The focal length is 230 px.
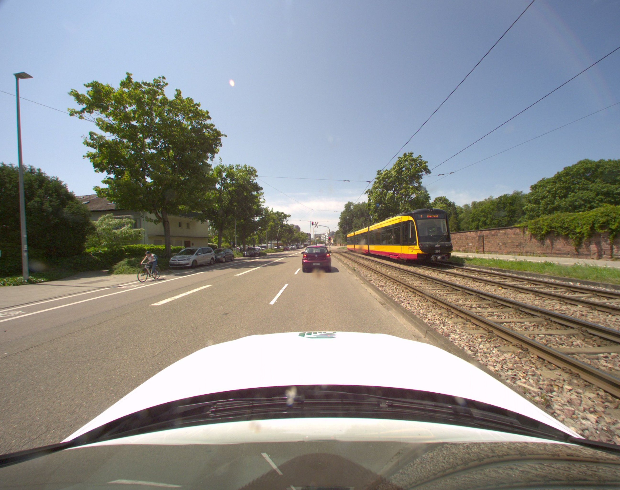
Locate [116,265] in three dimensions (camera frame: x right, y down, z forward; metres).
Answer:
(-15.94, 1.74, 18.65)

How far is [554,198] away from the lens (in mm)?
50233

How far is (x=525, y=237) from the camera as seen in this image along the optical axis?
16066mm

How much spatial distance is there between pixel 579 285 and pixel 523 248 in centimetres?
1109

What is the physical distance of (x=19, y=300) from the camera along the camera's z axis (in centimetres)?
824

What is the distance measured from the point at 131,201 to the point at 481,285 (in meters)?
22.1

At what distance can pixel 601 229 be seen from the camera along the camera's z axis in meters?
11.6

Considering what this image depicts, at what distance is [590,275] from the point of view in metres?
7.44

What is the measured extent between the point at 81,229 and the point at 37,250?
2571 millimetres

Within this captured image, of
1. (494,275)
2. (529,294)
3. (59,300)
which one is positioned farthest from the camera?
(494,275)

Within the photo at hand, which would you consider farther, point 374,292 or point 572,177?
point 572,177

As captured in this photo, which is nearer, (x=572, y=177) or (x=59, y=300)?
(x=59, y=300)

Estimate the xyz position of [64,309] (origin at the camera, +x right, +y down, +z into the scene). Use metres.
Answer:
(-6.69, 1.73, 6.22)

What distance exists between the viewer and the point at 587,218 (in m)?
11.9

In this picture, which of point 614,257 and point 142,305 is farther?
point 614,257

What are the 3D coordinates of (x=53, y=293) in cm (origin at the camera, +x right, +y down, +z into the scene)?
(-1041, 196, 926)

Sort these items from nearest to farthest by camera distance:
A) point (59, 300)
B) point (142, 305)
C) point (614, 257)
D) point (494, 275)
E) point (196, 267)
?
point (142, 305) < point (59, 300) < point (494, 275) < point (614, 257) < point (196, 267)

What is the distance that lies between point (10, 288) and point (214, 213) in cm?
1916

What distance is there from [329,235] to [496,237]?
3320cm

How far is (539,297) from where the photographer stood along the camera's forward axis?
20.0 ft

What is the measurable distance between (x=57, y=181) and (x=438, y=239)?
79.7ft

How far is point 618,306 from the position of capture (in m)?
5.18

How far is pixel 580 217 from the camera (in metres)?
12.3
